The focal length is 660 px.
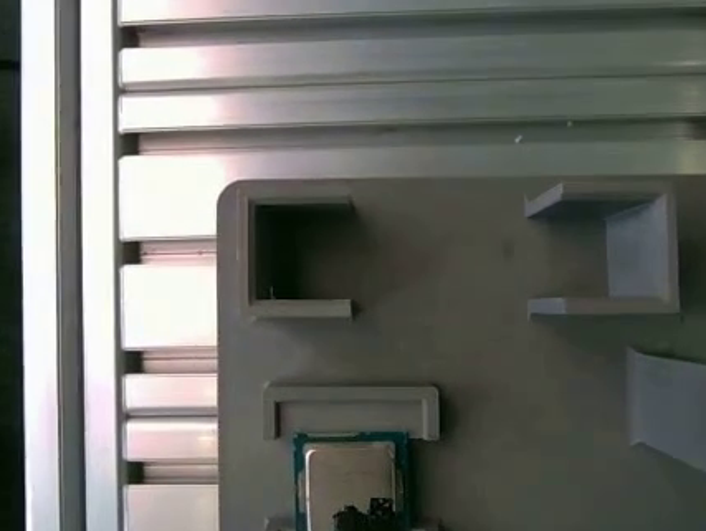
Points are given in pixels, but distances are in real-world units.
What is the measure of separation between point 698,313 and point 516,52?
11.2cm

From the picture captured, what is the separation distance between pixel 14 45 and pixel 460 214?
1.156 m

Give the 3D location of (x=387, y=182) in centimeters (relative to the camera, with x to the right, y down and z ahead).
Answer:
(1.2, -2.9, 23.1)

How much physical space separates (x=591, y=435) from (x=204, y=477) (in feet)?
0.450

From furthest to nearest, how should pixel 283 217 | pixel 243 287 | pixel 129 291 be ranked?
pixel 129 291 > pixel 283 217 > pixel 243 287

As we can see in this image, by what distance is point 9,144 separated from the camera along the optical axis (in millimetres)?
1117

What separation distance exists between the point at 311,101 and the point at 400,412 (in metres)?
0.115

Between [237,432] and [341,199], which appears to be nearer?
[341,199]

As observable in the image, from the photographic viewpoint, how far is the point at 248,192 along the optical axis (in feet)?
0.633

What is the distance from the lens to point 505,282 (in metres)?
0.228

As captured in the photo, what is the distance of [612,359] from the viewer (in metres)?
0.227

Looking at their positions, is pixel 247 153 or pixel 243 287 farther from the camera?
pixel 247 153

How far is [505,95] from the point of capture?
0.783 feet

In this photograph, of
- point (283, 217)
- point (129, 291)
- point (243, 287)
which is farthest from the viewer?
point (129, 291)

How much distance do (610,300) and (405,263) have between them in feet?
0.227

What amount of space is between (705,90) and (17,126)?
1146 millimetres

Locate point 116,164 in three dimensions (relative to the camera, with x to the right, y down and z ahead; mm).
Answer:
(-87, -37, 239)

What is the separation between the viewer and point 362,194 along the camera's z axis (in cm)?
23.1

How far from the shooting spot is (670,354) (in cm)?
22.7

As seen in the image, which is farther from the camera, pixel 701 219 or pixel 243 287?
pixel 701 219

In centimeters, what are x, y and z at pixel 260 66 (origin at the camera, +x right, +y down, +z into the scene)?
(-3.4, -7.3, 24.0)

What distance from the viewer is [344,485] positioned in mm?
211

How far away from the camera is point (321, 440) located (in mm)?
214
